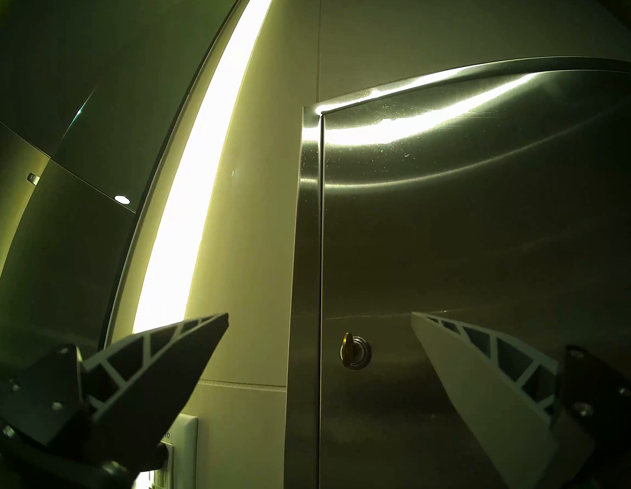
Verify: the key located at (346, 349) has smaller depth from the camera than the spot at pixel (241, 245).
Yes.
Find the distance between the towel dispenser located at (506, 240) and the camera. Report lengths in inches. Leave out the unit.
7
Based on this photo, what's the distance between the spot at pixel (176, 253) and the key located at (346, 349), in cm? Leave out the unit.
21
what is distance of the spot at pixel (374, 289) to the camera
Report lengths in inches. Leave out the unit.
8
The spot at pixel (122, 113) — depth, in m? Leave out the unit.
0.93
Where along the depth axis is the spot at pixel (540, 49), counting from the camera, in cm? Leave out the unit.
24
